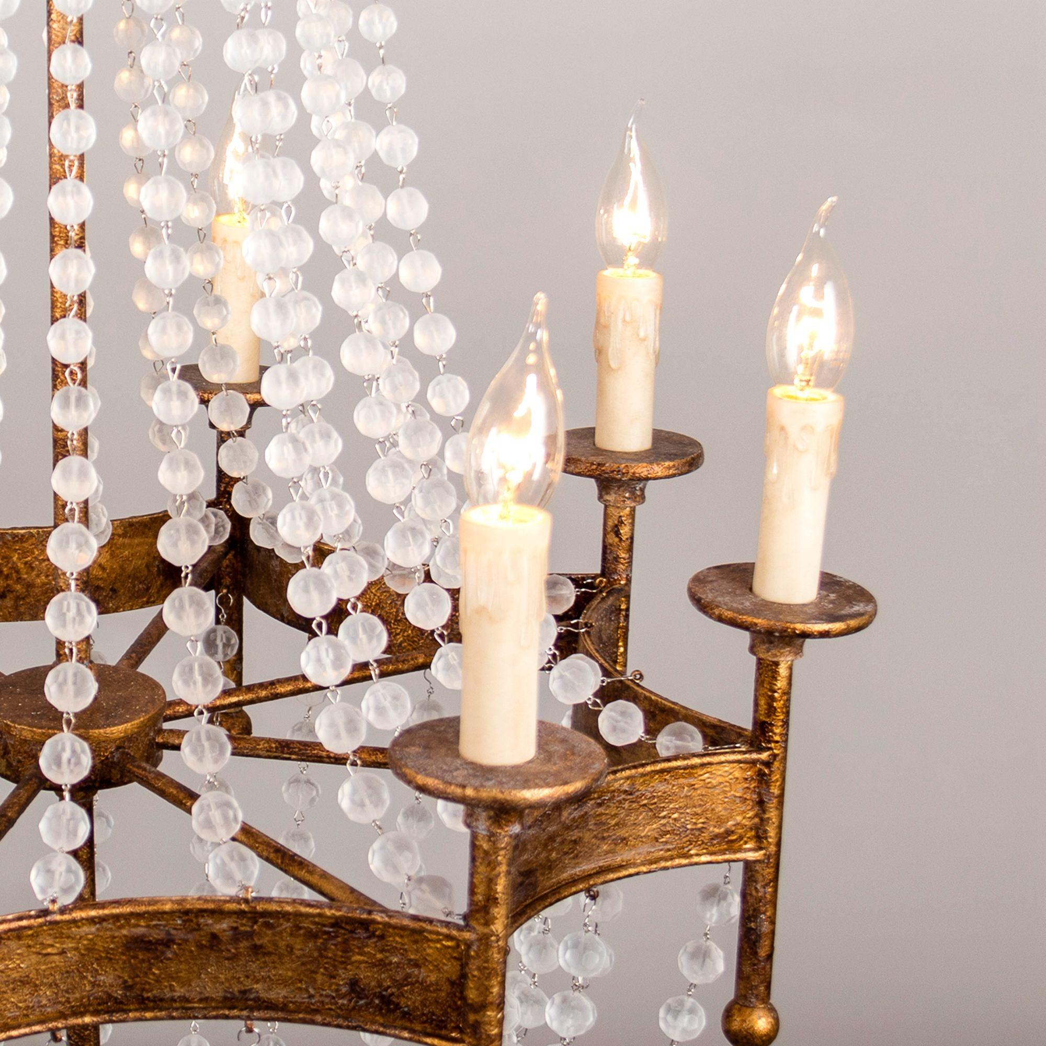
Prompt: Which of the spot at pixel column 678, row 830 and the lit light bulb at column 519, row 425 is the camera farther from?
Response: I'd go with the spot at pixel column 678, row 830.

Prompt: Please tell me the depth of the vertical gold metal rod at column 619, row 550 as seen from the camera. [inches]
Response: 50.0 in.

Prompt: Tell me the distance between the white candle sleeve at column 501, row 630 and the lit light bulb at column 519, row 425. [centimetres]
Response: Roughly 7.2 cm in a straight line.

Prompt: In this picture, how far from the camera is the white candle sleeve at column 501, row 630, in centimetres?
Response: The depth is 92.7 cm.

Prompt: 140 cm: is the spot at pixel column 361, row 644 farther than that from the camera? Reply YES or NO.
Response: NO.

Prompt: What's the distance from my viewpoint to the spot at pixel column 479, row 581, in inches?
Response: I'd say 36.2 in.

